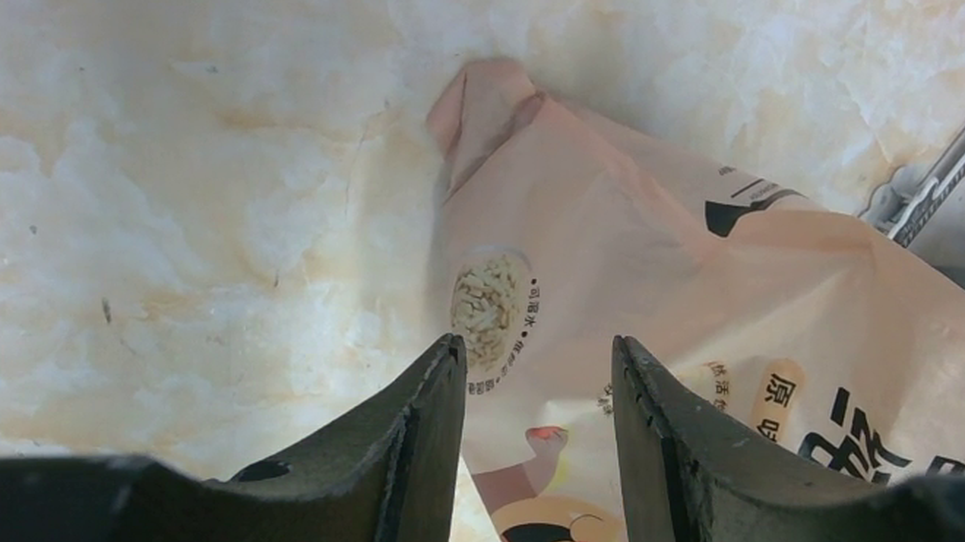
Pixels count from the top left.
Prompt: Determine whether the gripper is lined up with the paper bag at 616,238 to a tolerance of 10 millimeters. Reply YES or NO.
Response: NO

Prompt: How much more forward travel do the fingers need to be level with the paper bag at 616,238?
Response: around 50 millimeters

